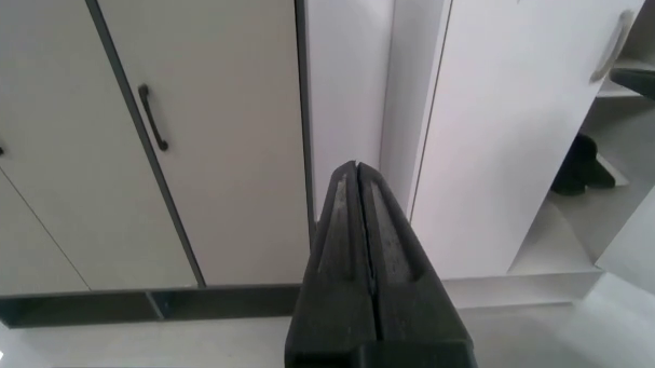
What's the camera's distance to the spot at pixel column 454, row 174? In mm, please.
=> 481 mm
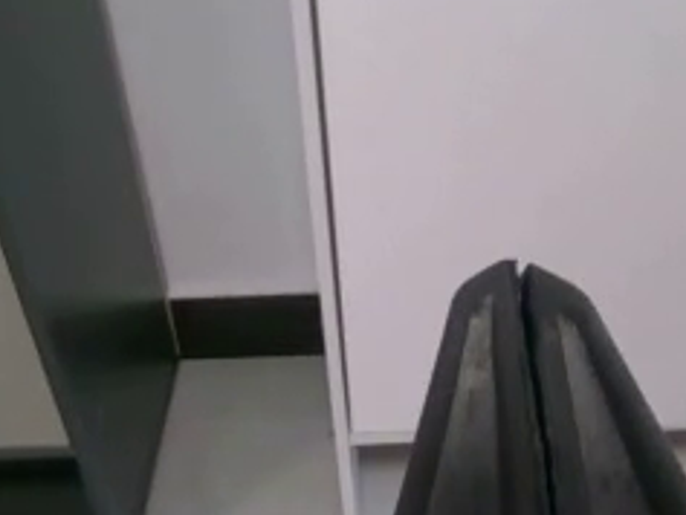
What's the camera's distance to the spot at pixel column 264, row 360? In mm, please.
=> 753 mm
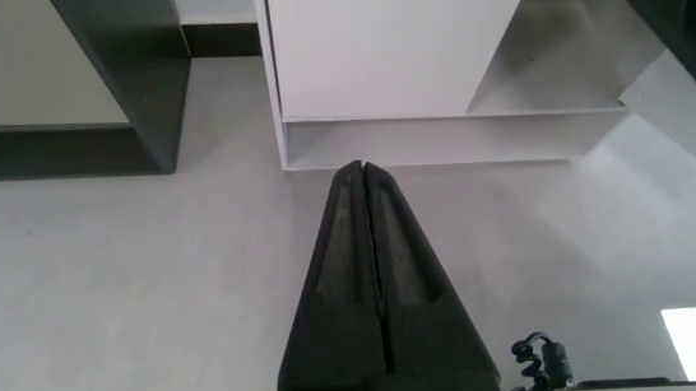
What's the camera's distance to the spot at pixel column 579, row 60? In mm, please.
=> 481 mm
